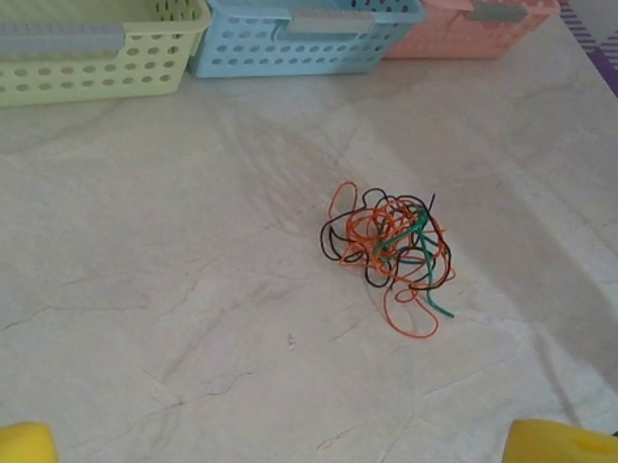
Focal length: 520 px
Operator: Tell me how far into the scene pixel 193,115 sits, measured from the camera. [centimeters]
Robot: That's 42 cm.
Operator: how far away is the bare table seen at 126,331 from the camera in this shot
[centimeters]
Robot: It's about 32 cm away.
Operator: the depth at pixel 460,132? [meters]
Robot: That's 0.55 m.
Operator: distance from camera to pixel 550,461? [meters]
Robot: 0.08 m.
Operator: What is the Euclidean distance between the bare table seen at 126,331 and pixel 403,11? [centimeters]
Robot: Around 37 cm.
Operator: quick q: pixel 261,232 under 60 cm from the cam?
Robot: yes
